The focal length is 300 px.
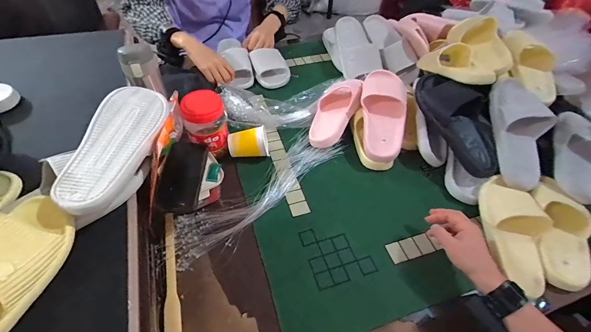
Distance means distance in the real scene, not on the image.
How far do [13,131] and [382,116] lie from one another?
30.13 inches

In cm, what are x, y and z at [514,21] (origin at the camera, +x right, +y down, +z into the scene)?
(72.6, -48.0, 99.2)

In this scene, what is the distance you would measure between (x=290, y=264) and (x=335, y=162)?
266 millimetres

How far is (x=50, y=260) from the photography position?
388mm

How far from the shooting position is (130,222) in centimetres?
47.9

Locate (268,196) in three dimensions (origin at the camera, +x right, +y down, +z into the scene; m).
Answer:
(-0.056, 0.065, 0.626)

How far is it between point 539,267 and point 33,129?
39.60 inches

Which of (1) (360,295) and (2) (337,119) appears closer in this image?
(1) (360,295)

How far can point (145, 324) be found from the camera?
1.371ft

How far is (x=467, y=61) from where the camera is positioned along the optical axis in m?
0.762

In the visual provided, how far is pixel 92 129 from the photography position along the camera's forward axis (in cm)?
47.8

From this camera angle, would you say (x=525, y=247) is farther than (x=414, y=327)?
Yes

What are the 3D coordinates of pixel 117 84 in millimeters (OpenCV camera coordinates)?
(-401, -184, 674)

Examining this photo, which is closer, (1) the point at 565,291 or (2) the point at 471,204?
(1) the point at 565,291

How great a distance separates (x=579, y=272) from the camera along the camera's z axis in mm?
537

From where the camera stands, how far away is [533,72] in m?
0.711

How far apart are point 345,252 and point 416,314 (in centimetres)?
15.4

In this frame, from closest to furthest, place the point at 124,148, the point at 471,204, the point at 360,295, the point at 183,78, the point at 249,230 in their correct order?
the point at 124,148 → the point at 360,295 → the point at 249,230 → the point at 471,204 → the point at 183,78

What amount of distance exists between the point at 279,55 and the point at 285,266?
2.050 ft

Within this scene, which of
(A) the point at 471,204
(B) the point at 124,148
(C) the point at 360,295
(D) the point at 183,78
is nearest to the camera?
(B) the point at 124,148

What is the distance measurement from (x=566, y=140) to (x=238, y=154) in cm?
76.0

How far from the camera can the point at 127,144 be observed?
18.72 inches

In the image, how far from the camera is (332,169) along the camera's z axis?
0.690 metres
